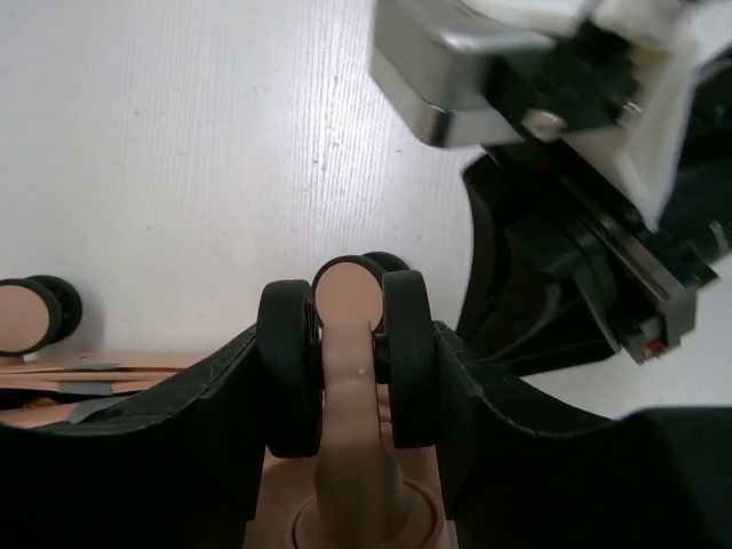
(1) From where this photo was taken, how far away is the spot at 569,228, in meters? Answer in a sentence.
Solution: The distance between the lens and the spot at 569,228 is 0.117 meters.
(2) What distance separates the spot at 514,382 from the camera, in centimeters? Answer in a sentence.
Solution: In camera coordinates, the spot at 514,382 has a depth of 9.1 centimeters.
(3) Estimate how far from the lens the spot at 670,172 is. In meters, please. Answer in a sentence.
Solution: Along the camera's viewing axis, the spot at 670,172 is 0.101 meters out.
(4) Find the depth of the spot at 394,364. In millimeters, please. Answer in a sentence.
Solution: The camera is separated from the spot at 394,364 by 120 millimeters.
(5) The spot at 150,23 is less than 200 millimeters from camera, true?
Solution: no
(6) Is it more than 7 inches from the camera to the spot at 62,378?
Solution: yes
